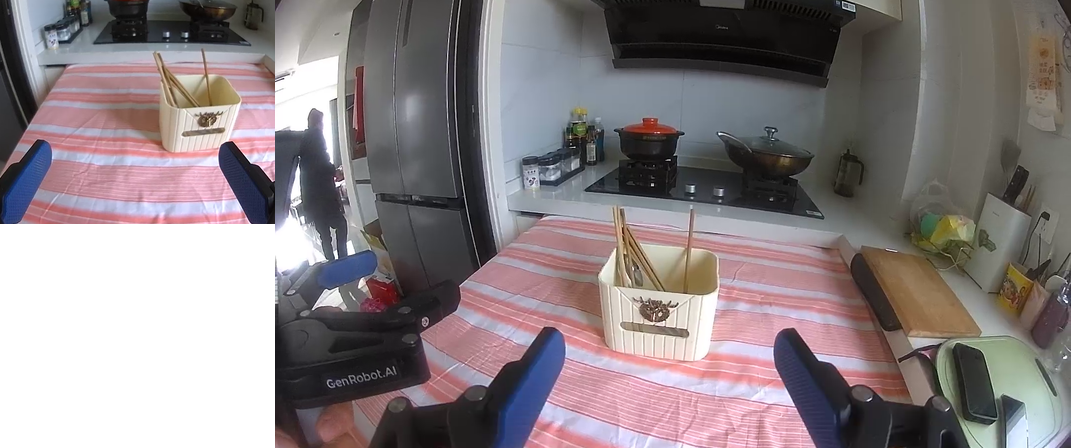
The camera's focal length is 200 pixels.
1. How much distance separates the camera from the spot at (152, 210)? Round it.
0.33m
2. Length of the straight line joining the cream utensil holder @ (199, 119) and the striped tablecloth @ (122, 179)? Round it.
0.19m
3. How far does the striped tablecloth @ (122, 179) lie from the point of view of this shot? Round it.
0.39m
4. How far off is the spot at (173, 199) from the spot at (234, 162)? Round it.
0.29m
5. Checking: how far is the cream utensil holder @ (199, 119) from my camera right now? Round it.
0.38m
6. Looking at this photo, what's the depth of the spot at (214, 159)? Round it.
0.41m
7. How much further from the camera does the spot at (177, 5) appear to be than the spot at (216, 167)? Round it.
0.76m
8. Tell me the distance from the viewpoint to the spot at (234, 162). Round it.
0.09m
